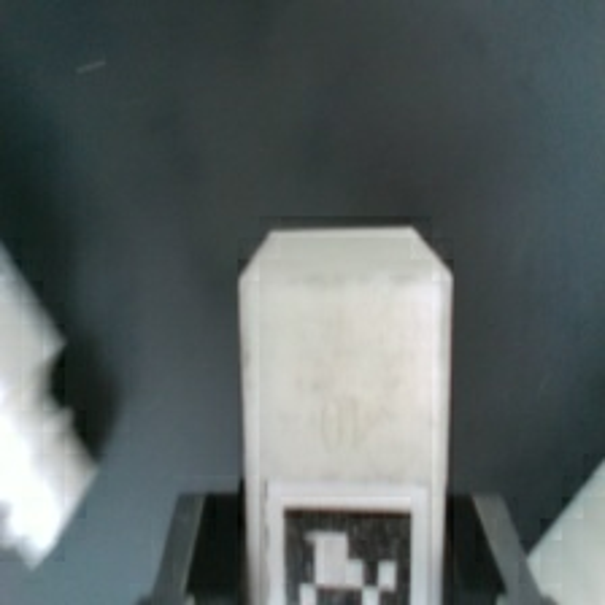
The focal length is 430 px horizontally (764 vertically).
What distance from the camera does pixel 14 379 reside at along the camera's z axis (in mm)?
143

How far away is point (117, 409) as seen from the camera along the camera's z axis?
0.515 ft

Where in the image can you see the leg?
(344, 365)
